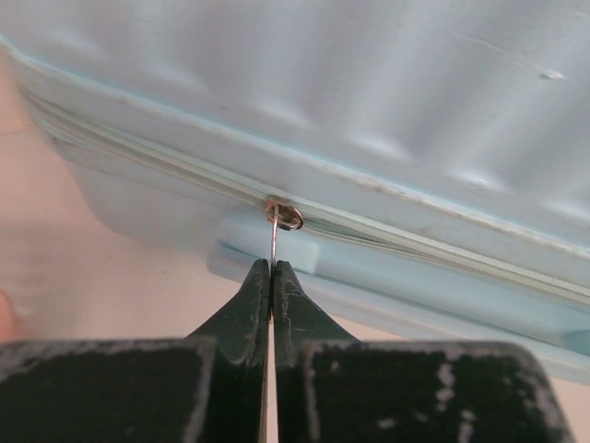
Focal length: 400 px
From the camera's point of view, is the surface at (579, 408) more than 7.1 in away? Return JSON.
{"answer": true}

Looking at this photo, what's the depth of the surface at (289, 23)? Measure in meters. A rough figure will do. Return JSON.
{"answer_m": 0.09}

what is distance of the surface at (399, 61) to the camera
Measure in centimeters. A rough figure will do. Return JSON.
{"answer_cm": 9}

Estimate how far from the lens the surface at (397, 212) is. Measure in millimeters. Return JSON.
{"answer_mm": 132}

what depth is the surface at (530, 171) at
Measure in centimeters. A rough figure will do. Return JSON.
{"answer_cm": 11}

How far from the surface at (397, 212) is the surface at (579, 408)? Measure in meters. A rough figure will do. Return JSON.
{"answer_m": 0.24}

